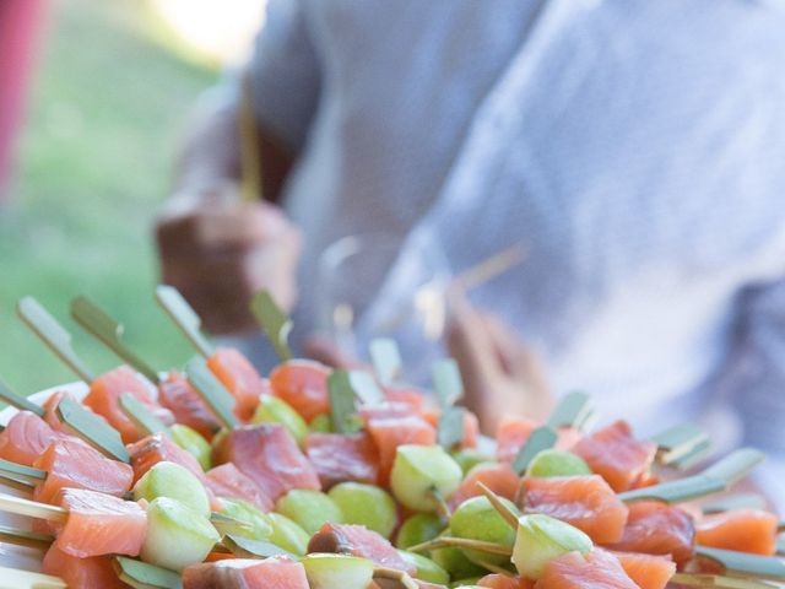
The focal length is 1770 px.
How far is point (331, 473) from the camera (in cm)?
65.7
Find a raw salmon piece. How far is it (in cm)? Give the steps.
Location: (579, 504)
Edges: (524, 482), (626, 522)
Apparent span = √((626 − 524)² + (522 − 482)²) = 110 px
Actual span ≈ 3.9 cm
Depth = focal length × actual span ÷ apparent span = 1770 × 3.9 ÷ 110 = 62.8 cm
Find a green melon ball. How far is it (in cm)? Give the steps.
Location: (177, 535)
Edges: (147, 522), (210, 550)
Apparent span = √((210 − 147)² + (550 − 522)²) = 69 px
Actual span ≈ 2.2 cm
Depth = focal length × actual span ÷ apparent span = 1770 × 2.2 ÷ 69 = 56.4 cm
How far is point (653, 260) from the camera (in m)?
0.979
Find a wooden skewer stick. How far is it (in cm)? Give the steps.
Location: (466, 280)
Edges: (380, 327), (525, 248)
Apparent span = √((525 − 380)² + (327 − 248)²) = 165 px
Actual span ≈ 8.9 cm
Depth = focal length × actual span ÷ apparent span = 1770 × 8.9 ÷ 165 = 95.5 cm
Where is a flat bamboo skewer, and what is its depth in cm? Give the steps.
Location: (249, 144)
Edges: (244, 73), (252, 201)
Apparent span = √((252 − 244)² + (201 − 73)²) = 128 px
Actual span ≈ 7.8 cm
Depth = focal length × actual span ÷ apparent span = 1770 × 7.8 ÷ 128 = 107.9 cm
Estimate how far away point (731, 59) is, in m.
0.960
